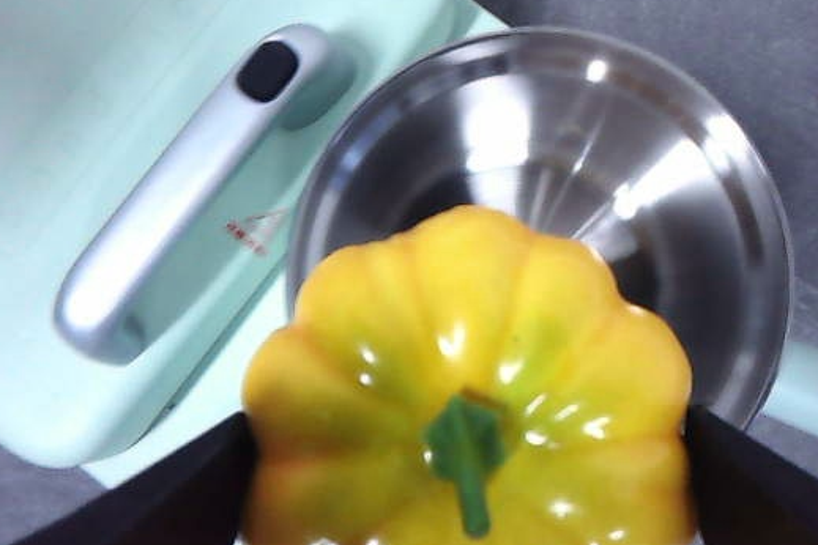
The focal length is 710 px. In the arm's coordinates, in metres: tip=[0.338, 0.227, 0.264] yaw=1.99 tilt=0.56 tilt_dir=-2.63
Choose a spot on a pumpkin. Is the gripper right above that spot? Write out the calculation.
Pumpkin: pixel (470, 432)
Going straight down, the gripper lands at: (472, 434)
Gap right in the image ≈ 0.000 m
Gap up in the image ≈ 0.001 m
Image right, in the arm's axes = (cos(yaw), sin(yaw)) = (cos(1.99), sin(1.99)) = (-0.407, 0.913)
Image up, in the arm's axes = (-sin(yaw), cos(yaw)) = (-0.913, -0.407)
Move = gap right * image right + gap up * image up = 0.000 * (-0.407, 0.913) + 0.001 * (-0.913, -0.407) = (-0.001, 0.000) m
Goal = tip + move = (0.338, 0.227) + (-0.001, 0.000) = (0.337, 0.227) m
Length of the move = sqrt((-0.001)^2 + 0.000^2) = 0.001 m
Lined up (within 0.02 m)? 0.001 < 0.02, so yes
